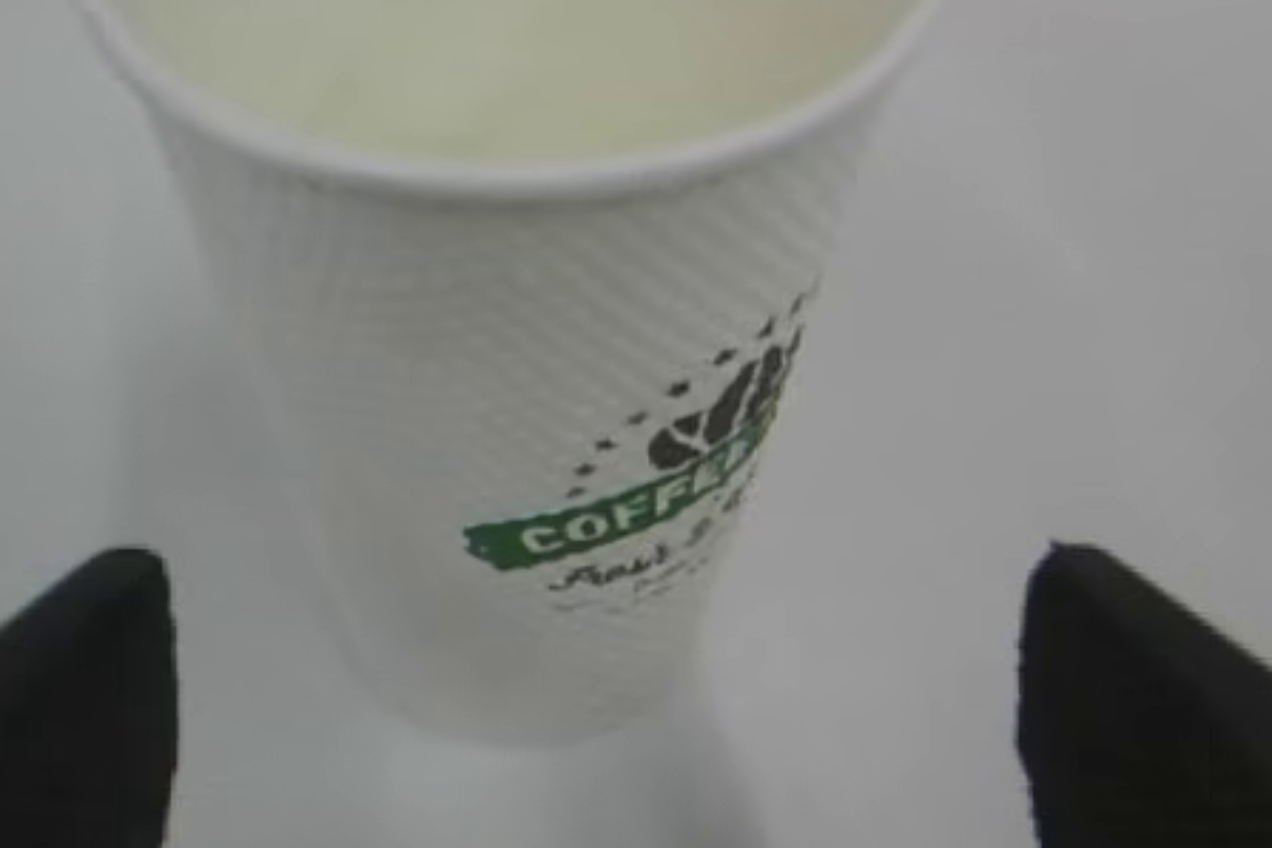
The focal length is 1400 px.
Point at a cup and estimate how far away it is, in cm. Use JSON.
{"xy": [519, 214], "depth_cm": 11.2}
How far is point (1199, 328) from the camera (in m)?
0.267
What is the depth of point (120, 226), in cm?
28.3
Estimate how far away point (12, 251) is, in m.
0.276
